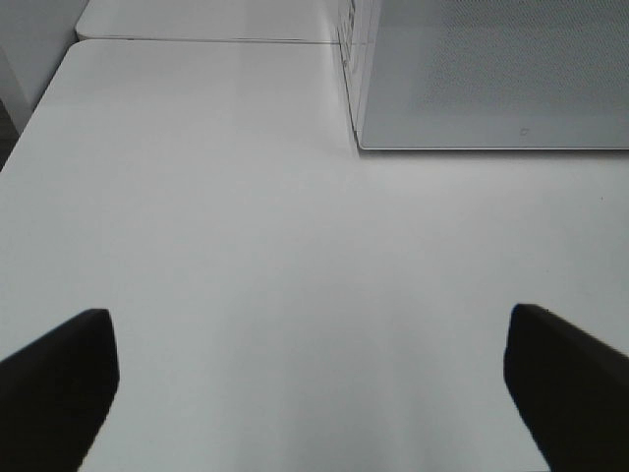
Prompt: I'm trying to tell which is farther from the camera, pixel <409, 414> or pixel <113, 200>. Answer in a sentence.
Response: Checking pixel <409, 414> against pixel <113, 200>, the farther from the camera turns out to be pixel <113, 200>.

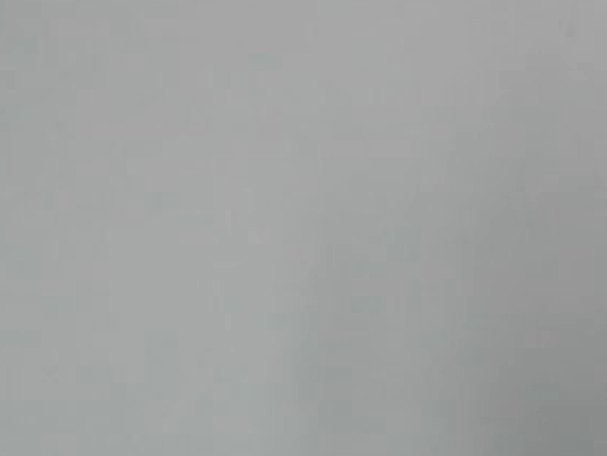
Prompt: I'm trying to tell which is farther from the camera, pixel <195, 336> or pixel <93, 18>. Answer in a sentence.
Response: Checking pixel <195, 336> against pixel <93, 18>, the farther from the camera turns out to be pixel <93, 18>.

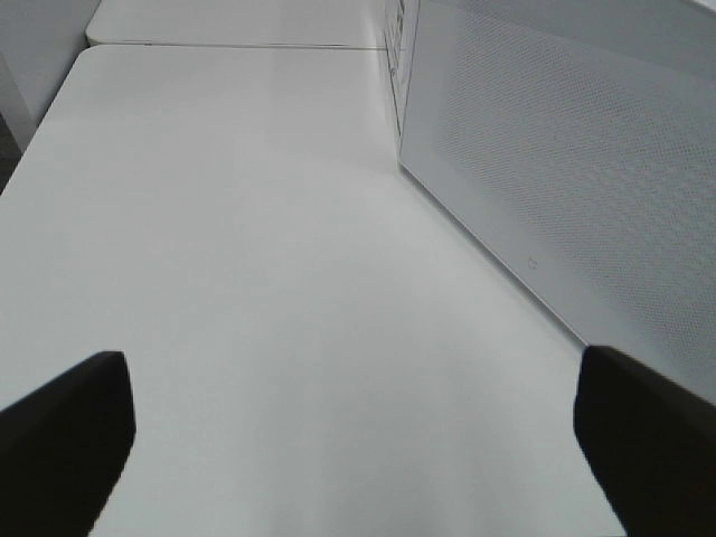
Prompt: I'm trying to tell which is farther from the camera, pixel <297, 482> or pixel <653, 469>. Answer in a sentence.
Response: Checking pixel <297, 482> against pixel <653, 469>, the farther from the camera turns out to be pixel <297, 482>.

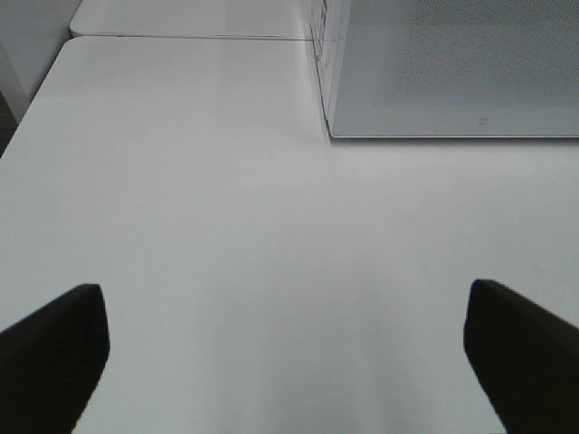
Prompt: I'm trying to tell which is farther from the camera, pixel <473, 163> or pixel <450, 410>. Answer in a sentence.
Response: Checking pixel <473, 163> against pixel <450, 410>, the farther from the camera turns out to be pixel <473, 163>.

